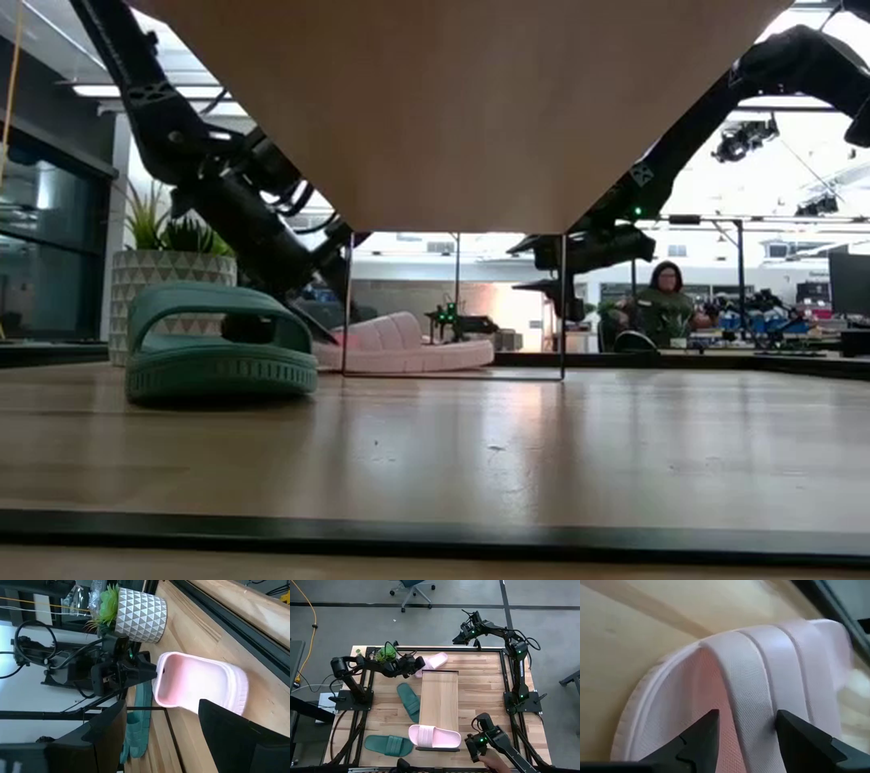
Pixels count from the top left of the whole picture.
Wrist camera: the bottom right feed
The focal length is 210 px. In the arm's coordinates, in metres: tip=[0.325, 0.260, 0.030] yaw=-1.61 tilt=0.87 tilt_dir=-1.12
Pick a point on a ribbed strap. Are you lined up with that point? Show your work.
Ribbed strap: pixel (758, 675)
Where the gripper would land if it went straight down: (752, 720)
Error right in the picture ≈ -0.005 m, after correcting for the viewing angle (in raw pixels, the point is right of the landing spot)
Error up in the picture ≈ 0.023 m
Picture right, in the arm's axes = (cos(yaw), sin(yaw)) = (cos(-1.61), sin(-1.61)) = (-0.039, -0.999)
Picture up, in the arm's axes = (-sin(yaw), cos(yaw)) = (0.999, -0.039)
Move = error right × picture right + error up × picture up = -0.005 × (-0.039, -0.999) + 0.023 × (0.999, -0.039) = (0.023, 0.004) m
New position = tip + move = (0.325, 0.260) + (0.023, 0.004) = (0.348, 0.264) m
Distance to move = √(0.023² + 0.004²) = 0.023 m
Lined up (within 0.02 m)? 0.023 ≥ 0.02, so no
